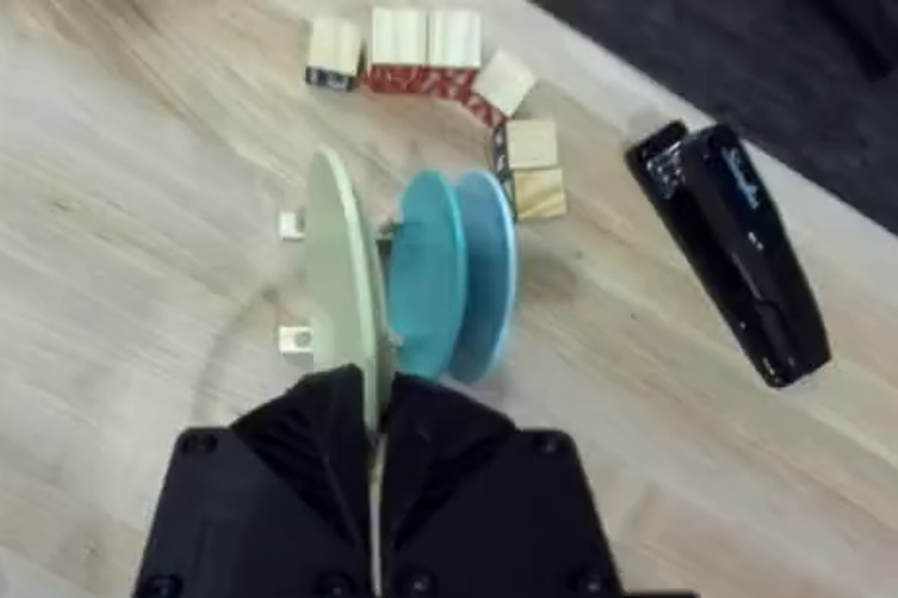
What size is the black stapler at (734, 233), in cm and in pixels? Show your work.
Actual size ≈ 17.4 cm
Endpoints: (667, 126), (819, 367)
Size in the image = √((819 - 667)² + (367 - 126)²) = 285 px
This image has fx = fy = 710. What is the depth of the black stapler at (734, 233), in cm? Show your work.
Depth = focal length · actual size / size in the image = 710 · 17.4 / 285 = 43.3 cm
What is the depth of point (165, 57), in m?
0.425
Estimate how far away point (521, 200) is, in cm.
41.8
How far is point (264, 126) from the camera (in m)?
0.431
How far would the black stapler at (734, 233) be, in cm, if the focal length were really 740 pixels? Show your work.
Depth = focal length · actual size / size in the image = 740 · 17.4 / 285 = 45.2 cm
